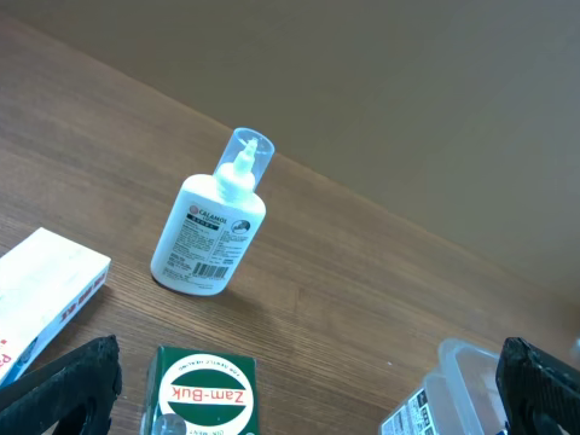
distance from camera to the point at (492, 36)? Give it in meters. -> 0.500m
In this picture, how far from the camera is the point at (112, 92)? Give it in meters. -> 0.516m
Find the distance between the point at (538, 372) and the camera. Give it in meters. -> 0.075m
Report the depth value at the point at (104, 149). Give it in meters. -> 0.417m
